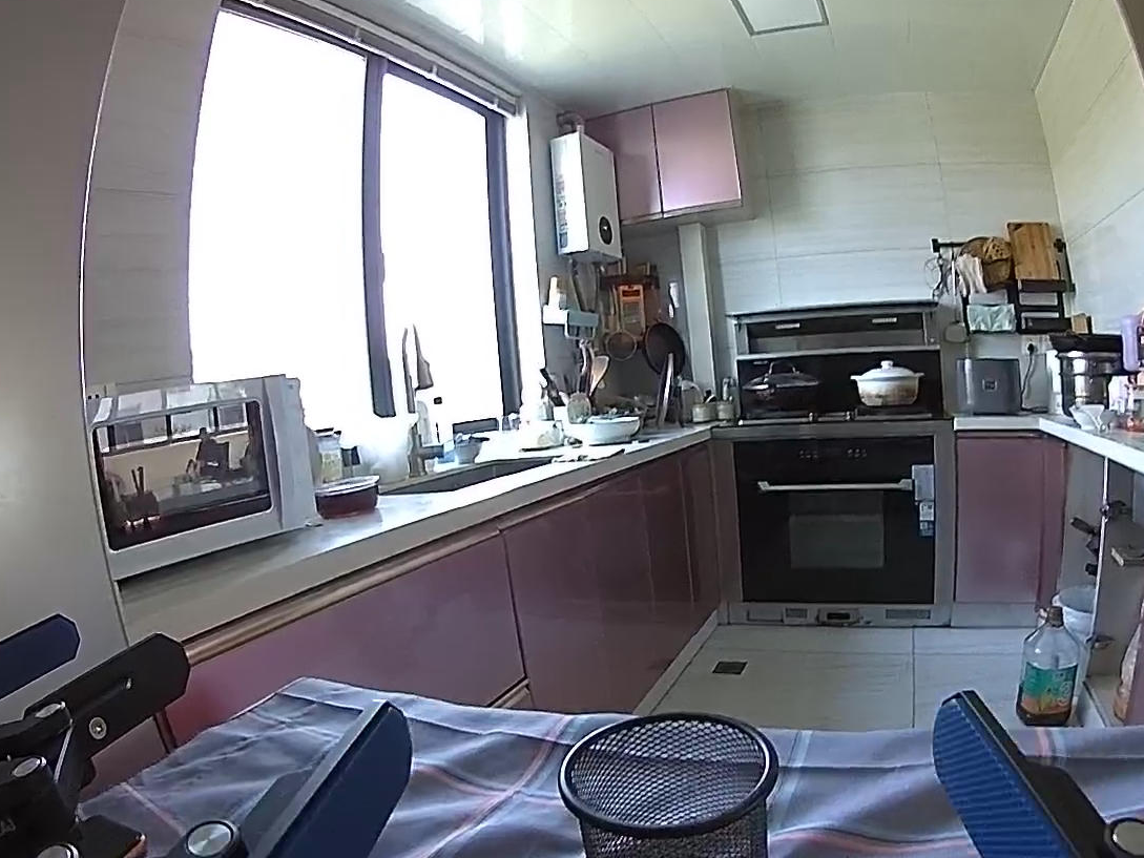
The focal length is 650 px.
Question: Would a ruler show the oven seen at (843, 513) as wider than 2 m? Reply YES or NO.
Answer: NO

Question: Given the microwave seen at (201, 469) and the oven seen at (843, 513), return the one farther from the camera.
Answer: The oven

